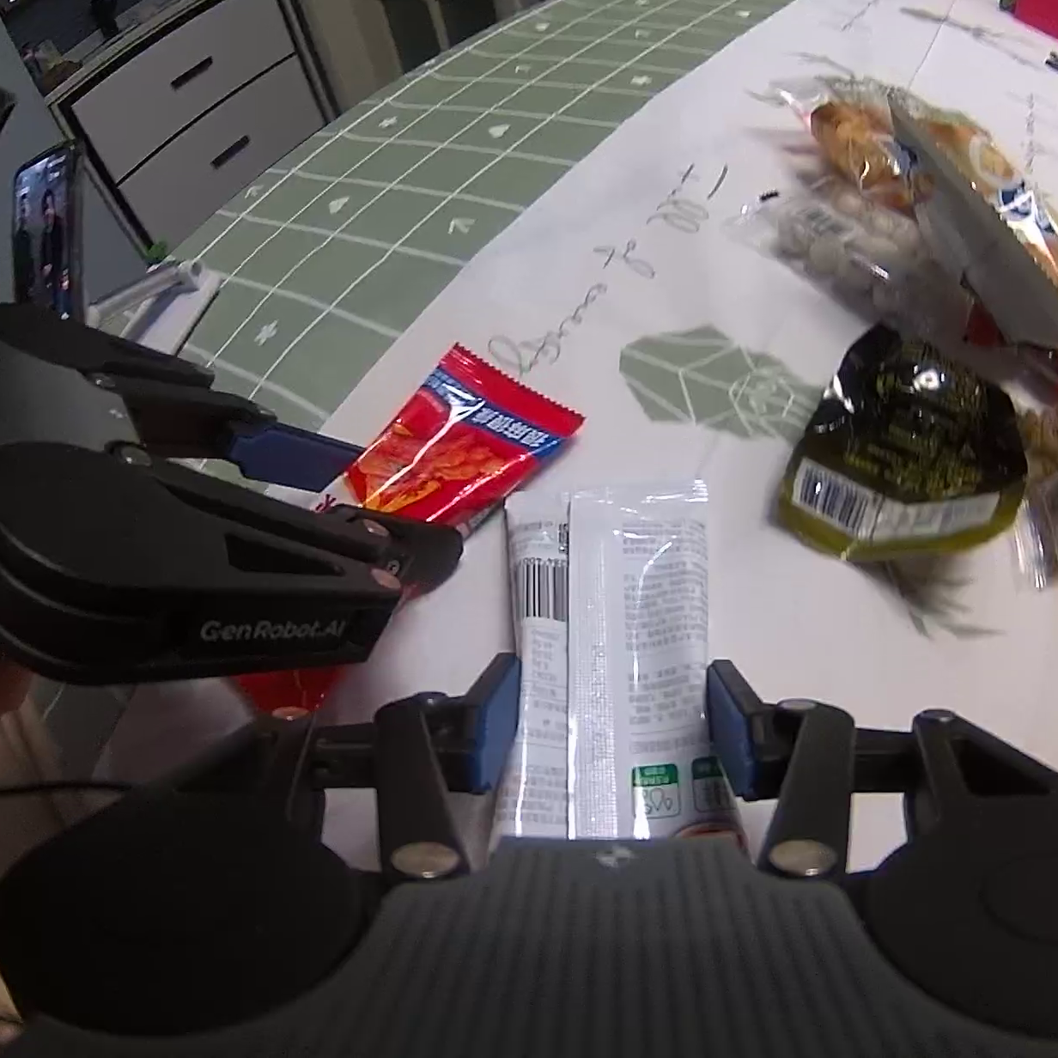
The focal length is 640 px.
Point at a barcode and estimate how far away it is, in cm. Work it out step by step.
Location: (542, 579)
Edges: (514, 590), (567, 590)
Span in the image = 567 - 514 = 53 px
True span ≈ 1.3 cm
Distance = focal length · true span / span in the image = 640 · 1.3 / 53 = 15.7 cm
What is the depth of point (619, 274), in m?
0.257
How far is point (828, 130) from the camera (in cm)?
25.1
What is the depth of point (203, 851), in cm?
5.0
